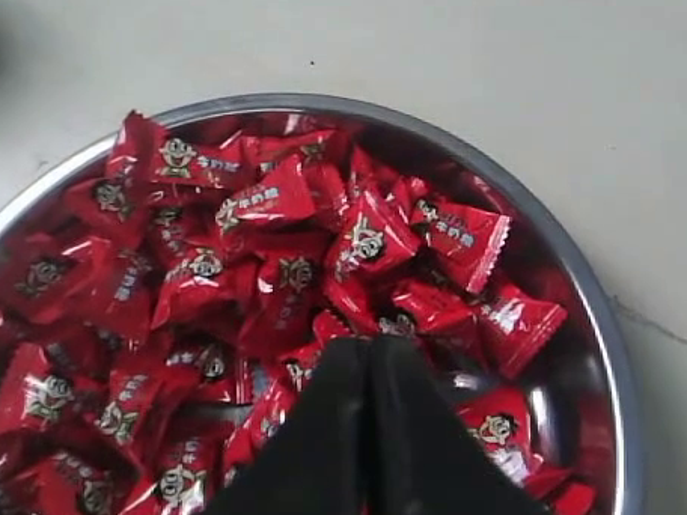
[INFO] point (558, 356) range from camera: 25.5cm
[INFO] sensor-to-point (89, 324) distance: 25.1cm
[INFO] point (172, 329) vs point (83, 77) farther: point (83, 77)
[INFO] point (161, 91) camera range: 33.0cm
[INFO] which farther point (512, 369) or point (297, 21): point (297, 21)
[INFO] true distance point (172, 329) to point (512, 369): 11.7cm
